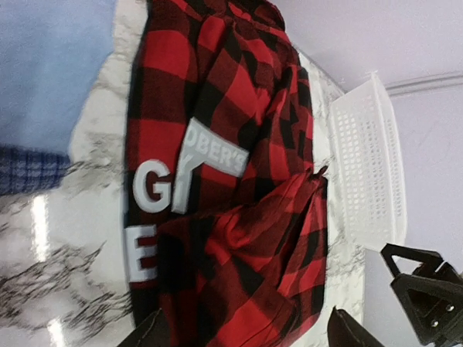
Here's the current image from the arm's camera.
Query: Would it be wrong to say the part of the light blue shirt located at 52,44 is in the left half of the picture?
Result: no
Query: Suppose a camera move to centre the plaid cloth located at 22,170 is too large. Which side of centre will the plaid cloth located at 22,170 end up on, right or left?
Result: right
